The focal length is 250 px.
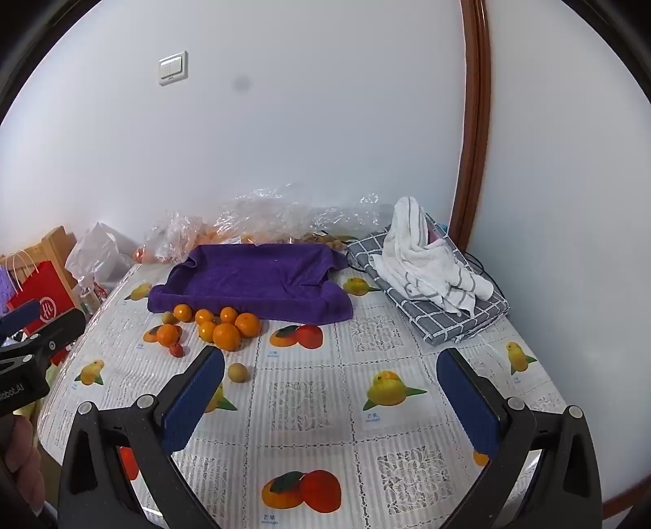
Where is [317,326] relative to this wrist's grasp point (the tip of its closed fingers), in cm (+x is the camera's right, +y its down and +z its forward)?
(-2.3, 4.5, 27.5)

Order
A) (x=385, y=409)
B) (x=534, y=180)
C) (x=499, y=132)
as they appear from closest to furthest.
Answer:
1. (x=385, y=409)
2. (x=534, y=180)
3. (x=499, y=132)

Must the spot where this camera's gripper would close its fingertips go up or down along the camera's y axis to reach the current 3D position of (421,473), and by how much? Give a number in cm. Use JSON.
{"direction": "down", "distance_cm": 18.0}

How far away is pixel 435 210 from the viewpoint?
2.231ft

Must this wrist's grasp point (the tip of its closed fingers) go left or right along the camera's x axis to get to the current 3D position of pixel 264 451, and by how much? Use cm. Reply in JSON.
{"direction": "left", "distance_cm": 7.6}

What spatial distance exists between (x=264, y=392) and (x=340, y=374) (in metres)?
0.107

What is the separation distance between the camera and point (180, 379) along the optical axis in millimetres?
75

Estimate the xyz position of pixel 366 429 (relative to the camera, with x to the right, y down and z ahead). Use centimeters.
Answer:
(4.2, 17.9, 25.4)

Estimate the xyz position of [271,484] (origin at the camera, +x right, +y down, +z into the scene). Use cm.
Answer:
(-6.2, 22.0, 19.3)

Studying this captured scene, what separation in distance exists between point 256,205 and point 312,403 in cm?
50.1

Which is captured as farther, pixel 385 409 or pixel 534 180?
pixel 534 180

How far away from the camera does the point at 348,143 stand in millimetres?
565

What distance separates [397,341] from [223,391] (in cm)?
26.7

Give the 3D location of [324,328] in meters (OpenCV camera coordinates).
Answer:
(-0.009, 0.085, 0.400)

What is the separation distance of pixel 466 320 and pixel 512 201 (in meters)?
0.332

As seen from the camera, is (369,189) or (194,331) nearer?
(194,331)

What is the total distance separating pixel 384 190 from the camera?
640 millimetres

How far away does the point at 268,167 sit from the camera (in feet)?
1.920

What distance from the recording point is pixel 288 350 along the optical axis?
1.186ft

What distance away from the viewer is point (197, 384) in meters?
0.079

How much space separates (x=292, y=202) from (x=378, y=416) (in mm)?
495

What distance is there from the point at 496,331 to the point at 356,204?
0.409m

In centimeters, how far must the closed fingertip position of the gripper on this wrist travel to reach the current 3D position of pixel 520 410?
9.6

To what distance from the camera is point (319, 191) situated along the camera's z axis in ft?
2.073

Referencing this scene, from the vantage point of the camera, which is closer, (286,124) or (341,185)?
(286,124)

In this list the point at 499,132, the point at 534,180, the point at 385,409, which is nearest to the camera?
the point at 385,409

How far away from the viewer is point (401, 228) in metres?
0.480
